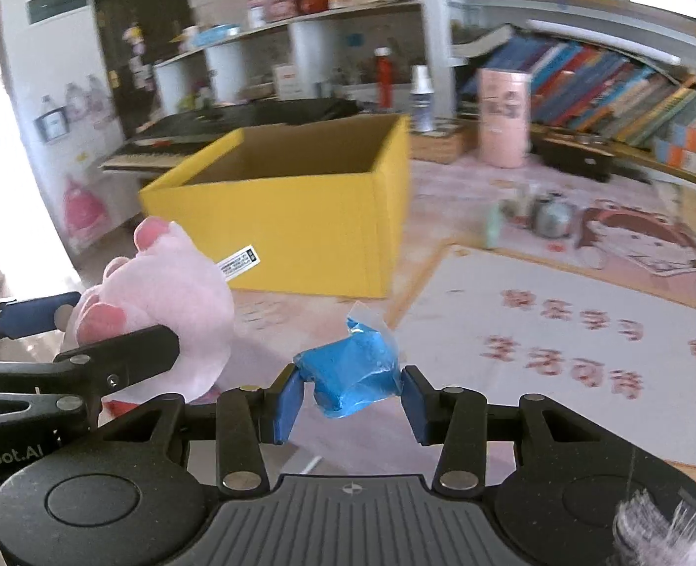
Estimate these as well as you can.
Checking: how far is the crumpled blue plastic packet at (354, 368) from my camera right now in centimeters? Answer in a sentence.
The depth is 13.4 cm.
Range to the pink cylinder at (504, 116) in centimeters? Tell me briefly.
49.9 cm, roughly.
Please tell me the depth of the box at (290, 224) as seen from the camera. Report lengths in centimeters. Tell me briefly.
29.8 cm from the camera.
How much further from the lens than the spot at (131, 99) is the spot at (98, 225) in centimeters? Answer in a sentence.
That's about 29.7 cm.
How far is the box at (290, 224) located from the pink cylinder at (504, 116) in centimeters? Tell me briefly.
Around 41.4 cm.
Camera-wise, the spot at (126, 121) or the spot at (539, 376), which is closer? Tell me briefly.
The spot at (539, 376), I think.
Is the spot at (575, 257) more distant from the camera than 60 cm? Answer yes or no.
No
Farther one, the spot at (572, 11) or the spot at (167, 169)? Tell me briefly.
The spot at (167, 169), I'd say.
